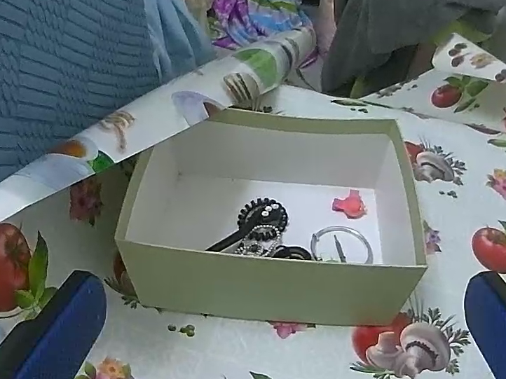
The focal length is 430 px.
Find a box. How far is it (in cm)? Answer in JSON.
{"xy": [190, 187], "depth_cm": 49.2}
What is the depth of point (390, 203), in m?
0.436
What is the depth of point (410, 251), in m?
0.351
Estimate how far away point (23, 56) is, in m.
0.287
